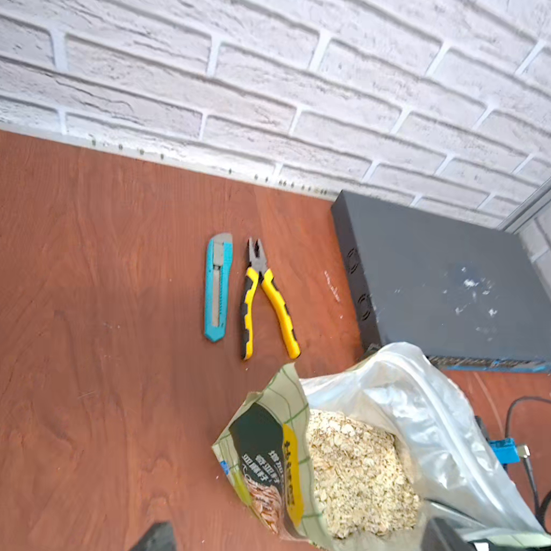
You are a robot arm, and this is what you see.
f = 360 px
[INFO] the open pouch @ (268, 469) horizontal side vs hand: left
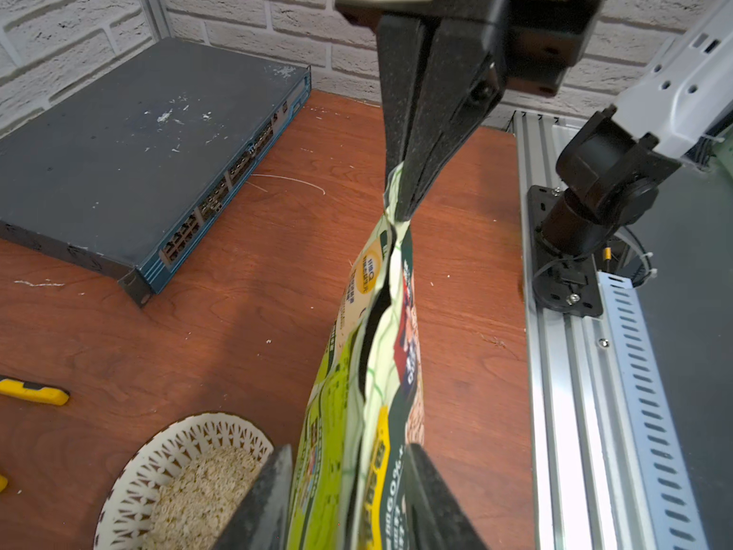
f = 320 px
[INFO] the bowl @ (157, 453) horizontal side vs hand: left
